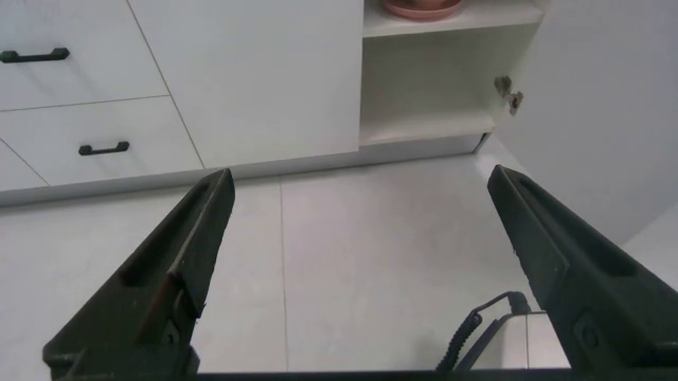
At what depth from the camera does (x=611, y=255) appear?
0.269ft

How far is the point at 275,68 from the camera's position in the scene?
675 mm

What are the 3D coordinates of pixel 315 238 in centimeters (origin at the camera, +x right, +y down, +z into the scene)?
(-5.2, 10.3, 85.0)

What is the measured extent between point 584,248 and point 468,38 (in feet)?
3.253

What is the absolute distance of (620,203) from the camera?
2.081 ft

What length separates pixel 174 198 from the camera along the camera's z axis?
0.919 meters

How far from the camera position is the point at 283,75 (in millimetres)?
689

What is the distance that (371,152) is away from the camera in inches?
37.71

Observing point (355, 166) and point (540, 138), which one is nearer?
point (540, 138)

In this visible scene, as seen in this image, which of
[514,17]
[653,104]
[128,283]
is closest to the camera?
[128,283]

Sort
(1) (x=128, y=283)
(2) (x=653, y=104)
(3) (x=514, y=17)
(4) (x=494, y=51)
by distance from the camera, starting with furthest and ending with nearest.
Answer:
(4) (x=494, y=51), (3) (x=514, y=17), (2) (x=653, y=104), (1) (x=128, y=283)

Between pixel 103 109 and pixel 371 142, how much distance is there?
0.587 metres

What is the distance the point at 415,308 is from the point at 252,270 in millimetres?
375

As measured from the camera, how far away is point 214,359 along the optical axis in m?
0.687

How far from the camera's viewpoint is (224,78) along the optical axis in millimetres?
674

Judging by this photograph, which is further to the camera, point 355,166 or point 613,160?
point 355,166

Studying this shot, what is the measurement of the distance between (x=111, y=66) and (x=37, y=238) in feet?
1.742

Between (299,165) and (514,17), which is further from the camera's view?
(299,165)

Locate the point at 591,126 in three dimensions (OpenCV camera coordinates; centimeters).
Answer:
(48.4, -13.3, 64.5)

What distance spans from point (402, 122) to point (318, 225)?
1.150 feet

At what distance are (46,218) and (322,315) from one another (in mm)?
764

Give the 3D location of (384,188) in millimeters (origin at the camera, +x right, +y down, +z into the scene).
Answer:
(130, -20, 947)

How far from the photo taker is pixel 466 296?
0.761 m
